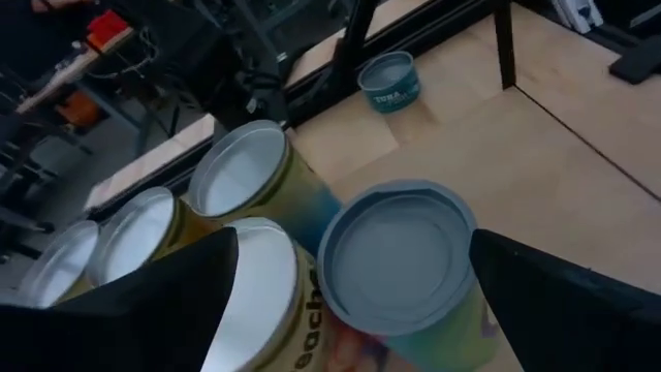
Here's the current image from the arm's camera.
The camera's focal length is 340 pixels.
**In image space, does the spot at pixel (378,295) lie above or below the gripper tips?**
below

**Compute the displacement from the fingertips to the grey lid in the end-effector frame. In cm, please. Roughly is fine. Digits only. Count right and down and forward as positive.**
2, 1, 2

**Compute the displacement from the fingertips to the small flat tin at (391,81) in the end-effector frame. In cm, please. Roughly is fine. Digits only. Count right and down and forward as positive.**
5, -4, 29

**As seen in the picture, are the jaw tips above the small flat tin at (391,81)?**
no

